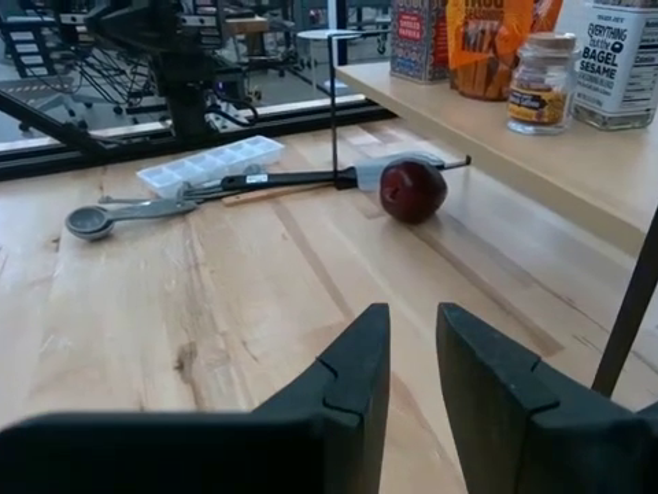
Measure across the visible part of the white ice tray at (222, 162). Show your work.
Actual span: about 18.7 cm
Edge pixels: (146, 186), (283, 145)
Apparent span = sqrt((283 - 146)^2 + (186 - 145)^2) = 143 px
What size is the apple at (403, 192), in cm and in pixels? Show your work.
Actual span: about 6.9 cm
Edge pixels: (380, 192), (446, 192)
Apparent span = 446 - 380 = 66 px
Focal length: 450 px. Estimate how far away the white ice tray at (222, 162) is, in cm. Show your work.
Depth = focal length * actual span / apparent span = 450 * 18.7 / 143 = 58.8 cm
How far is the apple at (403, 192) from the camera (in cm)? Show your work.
Depth = focal length * actual span / apparent span = 450 * 6.9 / 66 = 47.0 cm
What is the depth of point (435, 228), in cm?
48.1
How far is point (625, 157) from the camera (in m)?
0.26
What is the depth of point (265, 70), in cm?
398.6
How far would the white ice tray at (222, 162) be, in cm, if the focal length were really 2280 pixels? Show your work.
Depth = focal length * actual span / apparent span = 2280 * 18.7 / 143 = 298.2 cm
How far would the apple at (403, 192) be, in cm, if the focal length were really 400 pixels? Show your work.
Depth = focal length * actual span / apparent span = 400 * 6.9 / 66 = 41.8 cm
